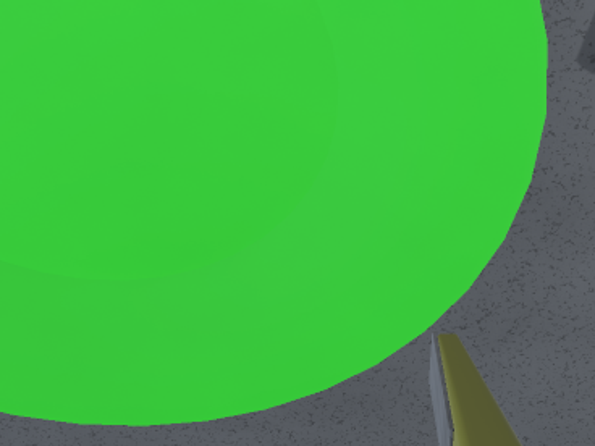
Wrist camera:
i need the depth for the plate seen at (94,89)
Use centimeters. about 26.5 cm
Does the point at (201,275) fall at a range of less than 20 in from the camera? yep
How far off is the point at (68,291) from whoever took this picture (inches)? about 12.5 in
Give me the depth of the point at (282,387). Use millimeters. about 323 mm
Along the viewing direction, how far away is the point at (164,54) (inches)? about 10.1 in
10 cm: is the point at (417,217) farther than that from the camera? yep
